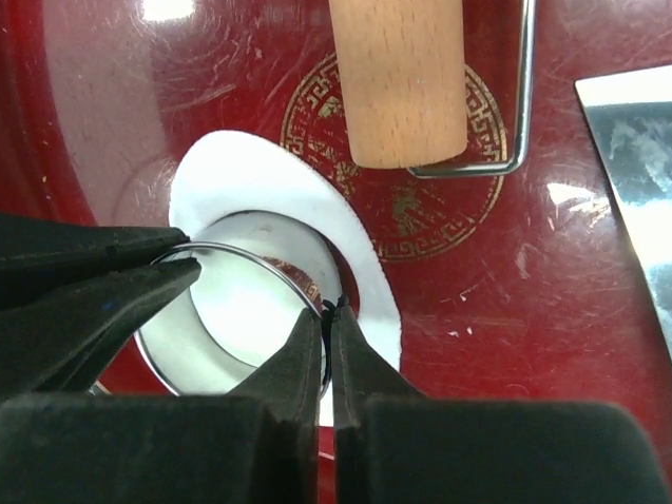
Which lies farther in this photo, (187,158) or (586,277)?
(187,158)

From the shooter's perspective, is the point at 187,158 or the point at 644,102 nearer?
the point at 644,102

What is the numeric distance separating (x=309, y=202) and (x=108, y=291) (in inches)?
2.69

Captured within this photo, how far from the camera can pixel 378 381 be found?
0.085m

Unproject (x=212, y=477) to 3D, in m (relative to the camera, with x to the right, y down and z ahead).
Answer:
(-0.008, 0.015, 0.031)

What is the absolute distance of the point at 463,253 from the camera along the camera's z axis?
14.7 cm

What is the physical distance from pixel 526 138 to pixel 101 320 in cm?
11.7

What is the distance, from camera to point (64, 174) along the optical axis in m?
0.179

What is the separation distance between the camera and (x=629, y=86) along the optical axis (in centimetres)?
11.4

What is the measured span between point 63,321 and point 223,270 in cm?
7.0

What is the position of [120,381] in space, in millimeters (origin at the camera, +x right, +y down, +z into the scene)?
(-86, 51, 180)

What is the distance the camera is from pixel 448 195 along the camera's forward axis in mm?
141

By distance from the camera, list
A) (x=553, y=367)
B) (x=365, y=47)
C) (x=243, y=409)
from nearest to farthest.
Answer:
1. (x=243, y=409)
2. (x=365, y=47)
3. (x=553, y=367)

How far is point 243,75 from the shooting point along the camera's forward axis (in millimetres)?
142

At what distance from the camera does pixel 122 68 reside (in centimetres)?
15.3

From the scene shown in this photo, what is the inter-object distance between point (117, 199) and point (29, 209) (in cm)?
3.7

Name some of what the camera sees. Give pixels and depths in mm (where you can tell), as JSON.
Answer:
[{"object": "wooden rolling pin", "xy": [398, 78], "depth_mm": 102}, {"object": "metal ring", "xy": [279, 272]}]

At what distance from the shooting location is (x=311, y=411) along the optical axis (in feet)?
0.220
